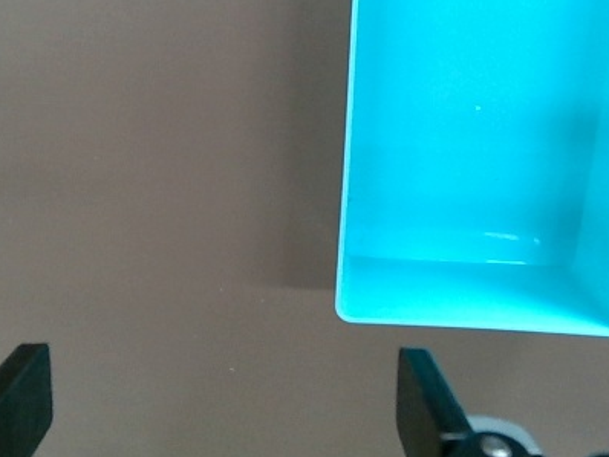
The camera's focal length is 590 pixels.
(1) For alignment with the turquoise rectangular plastic bin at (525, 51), what lateral step should the arm take?
A) right 23.7 centimetres
B) left 23.7 centimetres
Solution: A
(2) Homework: given the wrist camera view, must the robot's hand move up or down to point directly at the turquoise rectangular plastic bin?
A) down
B) up
Solution: B
